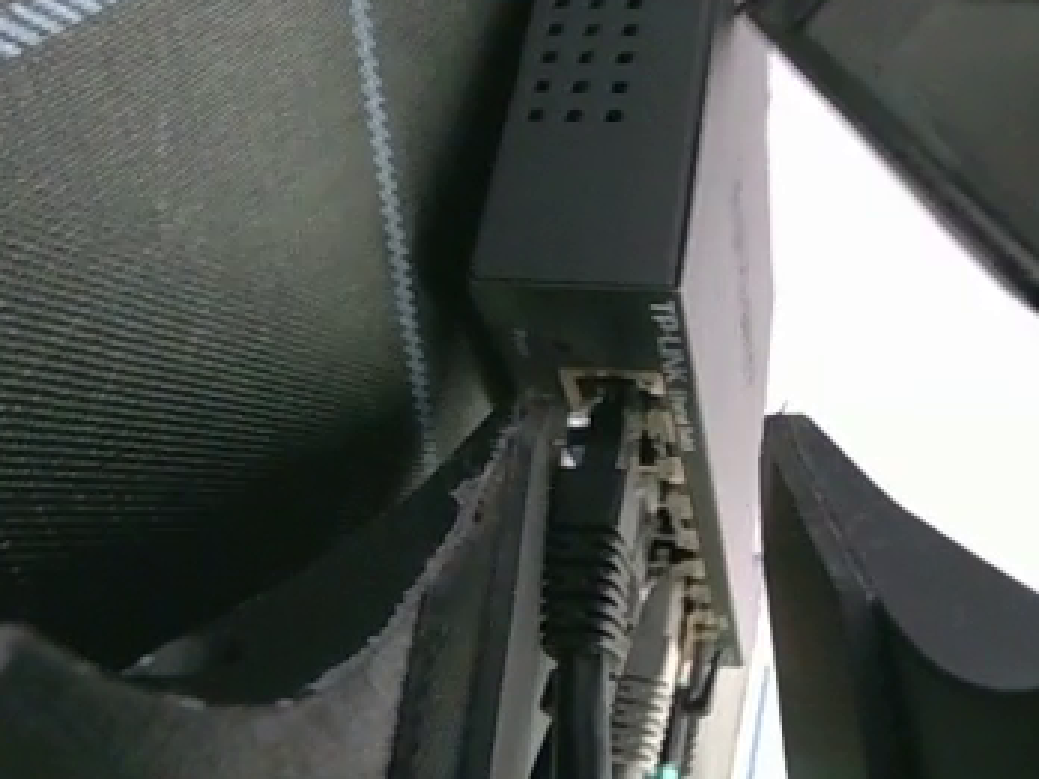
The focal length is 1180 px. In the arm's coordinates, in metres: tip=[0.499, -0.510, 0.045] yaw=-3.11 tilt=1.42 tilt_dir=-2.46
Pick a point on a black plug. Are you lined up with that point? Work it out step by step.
Black plug: pixel (586, 523)
Where the gripper would land, going straight down: (638, 414)
Offset right in the picture ~ -0.013 m
Offset up in the picture ~ -0.009 m
Picture right, in the arm's axes = (cos(yaw), sin(yaw)) = (cos(-3.11), sin(-3.11)) = (-1.000, -0.032)
Picture up, in the arm's axes = (-sin(yaw), cos(yaw)) = (0.032, -1.000)
Move = offset right * picture right + offset up * picture up = -0.013 * (-1.000, -0.032) + (-0.009) * (0.032, -1.000) = (0.013, 0.009) m
Goal = tip + move = (0.499, -0.510) + (0.013, 0.009) = (0.512, -0.501) m
Distance to move = sqrt(0.013**2 + 0.009**2) = 0.016 m
Lined up (within 0.02 m)? 0.016 < 0.02, so yes
